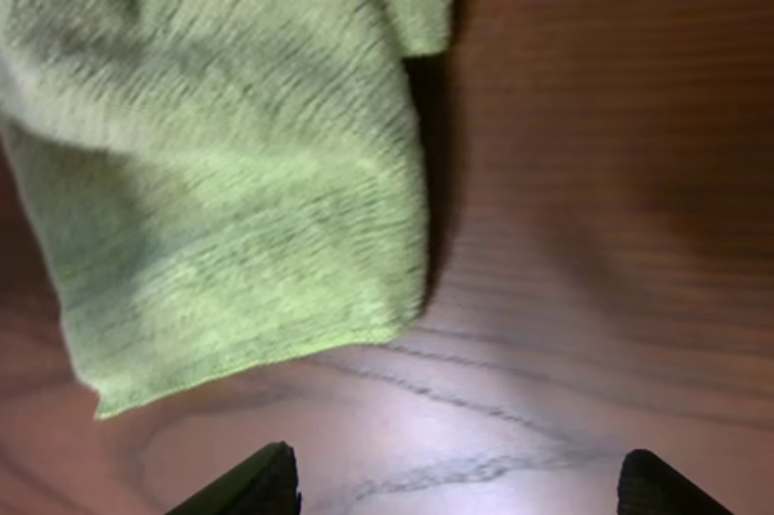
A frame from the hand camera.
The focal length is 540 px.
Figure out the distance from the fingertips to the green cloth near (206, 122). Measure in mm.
114 mm

